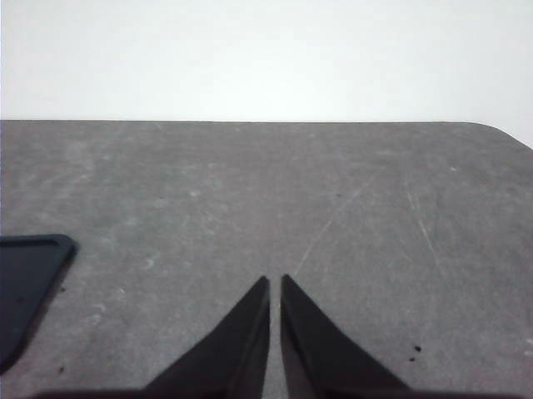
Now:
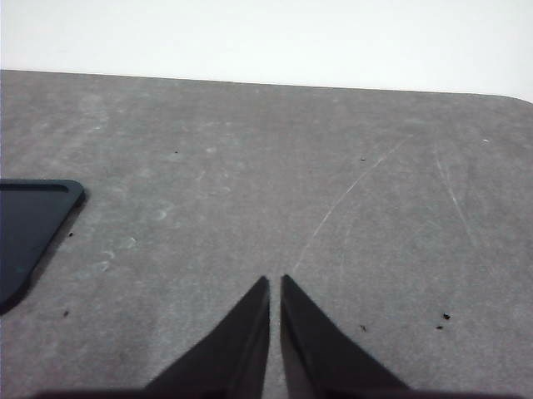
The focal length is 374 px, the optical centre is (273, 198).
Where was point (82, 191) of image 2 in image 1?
[71, 244]
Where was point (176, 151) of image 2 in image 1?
[162, 197]
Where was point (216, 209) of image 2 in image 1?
[201, 254]
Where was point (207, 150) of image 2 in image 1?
[191, 193]
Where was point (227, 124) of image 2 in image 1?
[210, 165]
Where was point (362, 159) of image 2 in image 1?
[338, 194]
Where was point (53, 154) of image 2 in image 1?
[42, 207]
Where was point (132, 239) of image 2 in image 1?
[122, 291]
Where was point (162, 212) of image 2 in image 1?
[150, 260]
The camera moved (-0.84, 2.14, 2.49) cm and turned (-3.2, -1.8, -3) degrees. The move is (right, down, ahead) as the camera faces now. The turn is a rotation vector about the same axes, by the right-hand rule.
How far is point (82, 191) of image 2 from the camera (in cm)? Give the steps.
Same point in image 1: (71, 244)
Lens distortion: small
Without the rotation = (71, 244) rotated by (3.2, 1.8, 3) degrees = (85, 212)
Shift in y = 212 - 191 = 21 px
Pixels from centre = 212 - 198 = 14 px
Depth = (focal length * move down - pixels from centre * move ahead) / shift = (374 * 2.14 - 14 * 2.49) / 21 = (800.36 - 34.86) / 21 = 765.5 / 21 = 36.5 cm
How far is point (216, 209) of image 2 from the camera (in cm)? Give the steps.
Same point in image 1: (201, 254)
Lens distortion: small
Without the rotation = (201, 254) rotated by (3.2, 1.8, 3) degrees = (211, 229)
Shift in y = 229 - 209 = 20 px
Pixels from centre = 229 - 198 = 31 px
Depth = (focal length * move down - pixels from centre * move ahead) / shift = (374 * 2.14 - 31 * 2.49) / 20 = (800.36 - 77.19) / 20 = 723.17 / 20 = 36.2 cm
